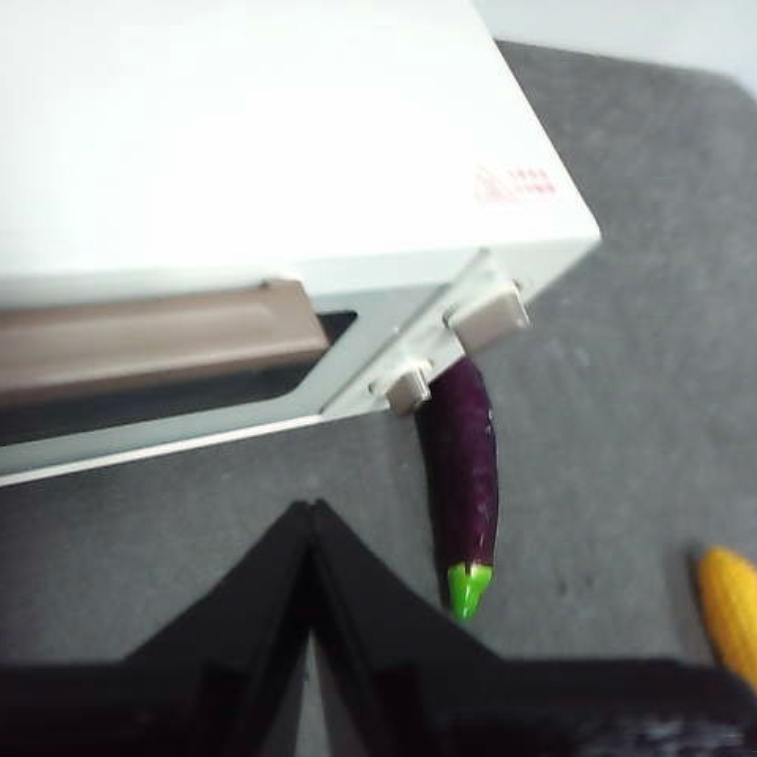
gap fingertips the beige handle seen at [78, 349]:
0.112 meters
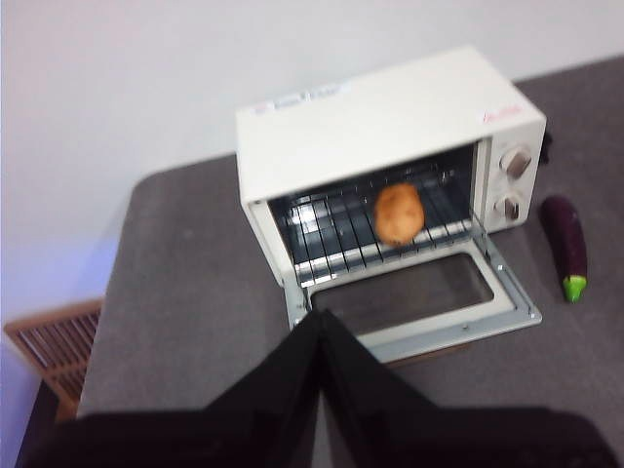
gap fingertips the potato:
0.426 meters
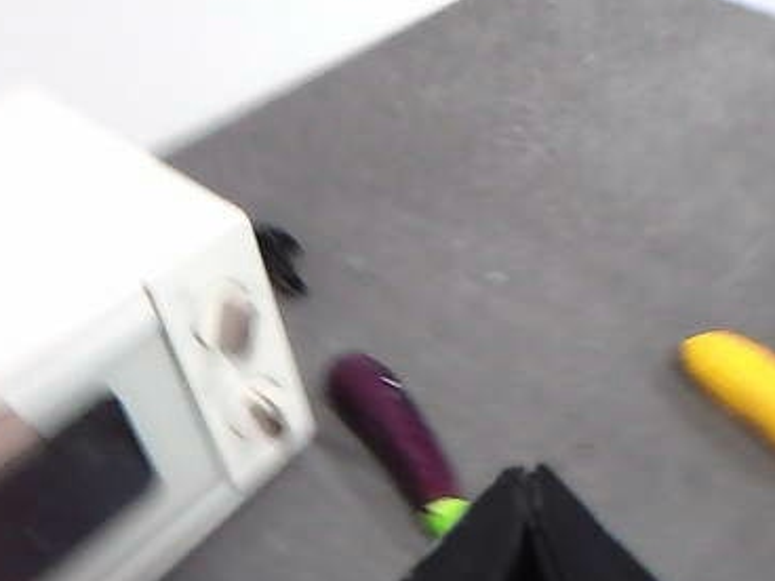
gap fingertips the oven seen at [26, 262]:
0.421 meters
